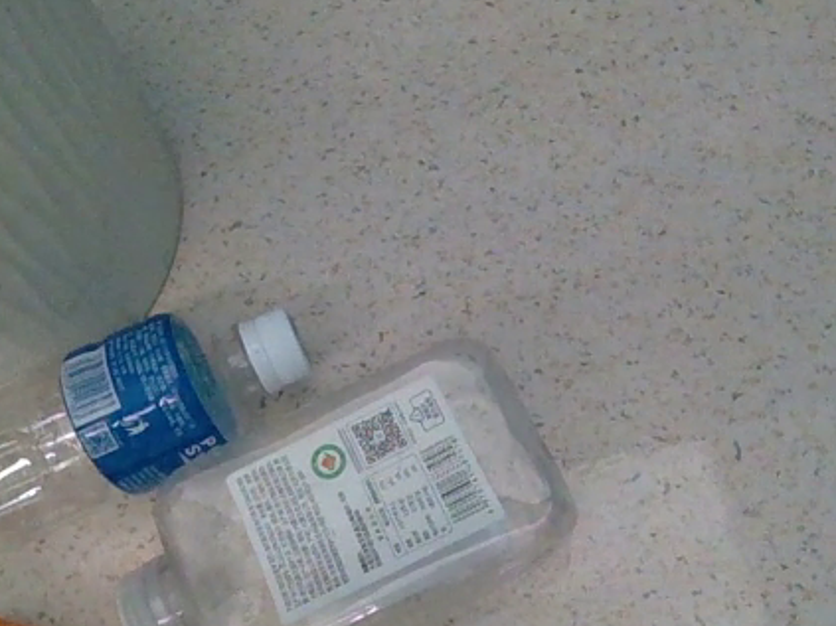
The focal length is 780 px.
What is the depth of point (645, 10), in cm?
39.5
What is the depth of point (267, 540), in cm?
27.1
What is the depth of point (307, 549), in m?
0.268
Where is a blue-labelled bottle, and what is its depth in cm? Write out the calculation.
Location: (141, 401)
Endpoints: (60, 365), (118, 489)
Size in pixels = √((118 − 60)² + (489 − 365)²) = 137 px
Physical size ≈ 5.1 cm
Depth = focal length × physical size / size in pixels = 780 × 5.1 / 137 = 29.0 cm
